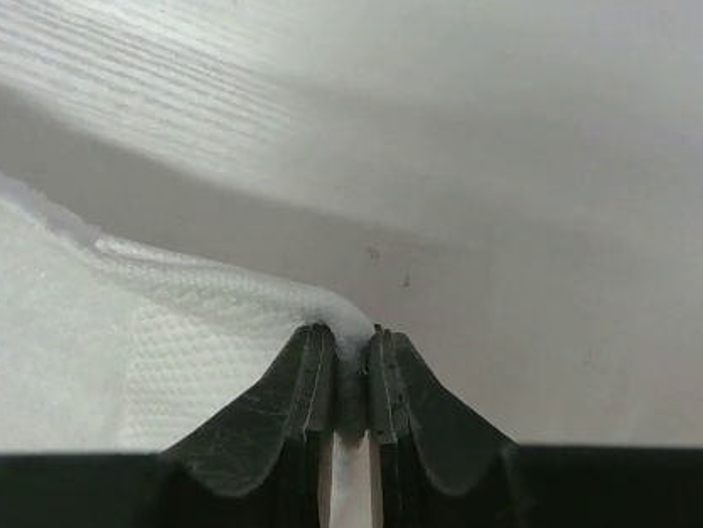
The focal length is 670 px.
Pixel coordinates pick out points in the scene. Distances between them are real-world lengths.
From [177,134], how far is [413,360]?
0.15 meters

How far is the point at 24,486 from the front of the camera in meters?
0.03

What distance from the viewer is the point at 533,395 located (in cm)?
26.5

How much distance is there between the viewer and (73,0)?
218 mm

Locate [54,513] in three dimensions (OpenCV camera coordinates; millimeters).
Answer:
(-14, 12, 31)

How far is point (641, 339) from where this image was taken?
0.861ft

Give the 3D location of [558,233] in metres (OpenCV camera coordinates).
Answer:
(0.078, -0.012, 0.249)

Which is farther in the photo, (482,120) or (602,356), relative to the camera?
(602,356)

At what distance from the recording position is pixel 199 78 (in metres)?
0.23

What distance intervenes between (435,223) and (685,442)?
5.66 inches

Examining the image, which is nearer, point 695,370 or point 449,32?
point 449,32

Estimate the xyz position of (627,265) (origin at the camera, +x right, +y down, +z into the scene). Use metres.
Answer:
(0.106, 0.001, 0.254)

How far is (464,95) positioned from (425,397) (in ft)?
0.52

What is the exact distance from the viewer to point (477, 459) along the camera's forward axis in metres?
0.08

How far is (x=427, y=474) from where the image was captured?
0.07 meters

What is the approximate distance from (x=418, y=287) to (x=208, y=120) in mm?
98

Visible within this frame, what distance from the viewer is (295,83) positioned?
22.9cm

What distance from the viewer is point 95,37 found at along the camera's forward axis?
0.22 meters

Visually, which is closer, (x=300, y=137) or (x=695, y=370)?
(x=300, y=137)

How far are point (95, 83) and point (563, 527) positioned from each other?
229 millimetres

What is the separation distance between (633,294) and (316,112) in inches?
5.54
